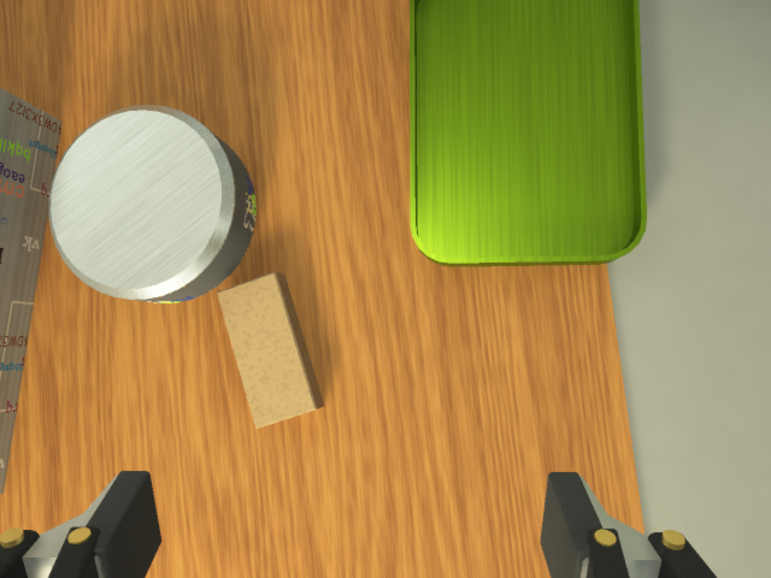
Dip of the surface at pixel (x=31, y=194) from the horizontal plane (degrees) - 90°
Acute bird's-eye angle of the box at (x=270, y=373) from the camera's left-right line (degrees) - 72°
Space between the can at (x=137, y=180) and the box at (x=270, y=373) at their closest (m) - 0.005 metres
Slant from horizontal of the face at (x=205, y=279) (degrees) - 90°
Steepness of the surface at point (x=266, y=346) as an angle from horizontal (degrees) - 0°
